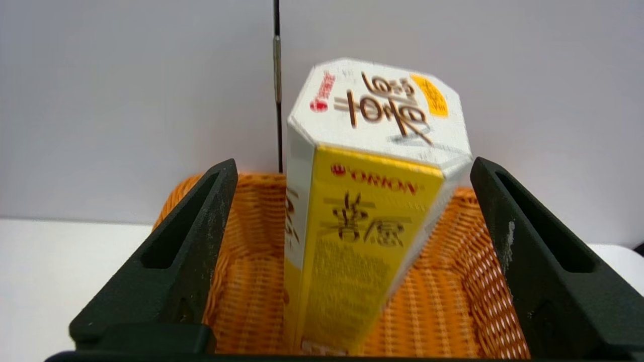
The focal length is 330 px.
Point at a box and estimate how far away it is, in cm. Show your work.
Position in the image: (363, 225)
Edges: (286, 203), (441, 214)
Apparent size = √((441 - 286)² + (214 - 203)²) = 155 px
Real size ≈ 5.9 cm
Distance from the camera = focal length · real size / apparent size = 330 · 5.9 / 155 = 12.6 cm
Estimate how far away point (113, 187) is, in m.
0.307
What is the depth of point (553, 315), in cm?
7.2
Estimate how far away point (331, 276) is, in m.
0.150
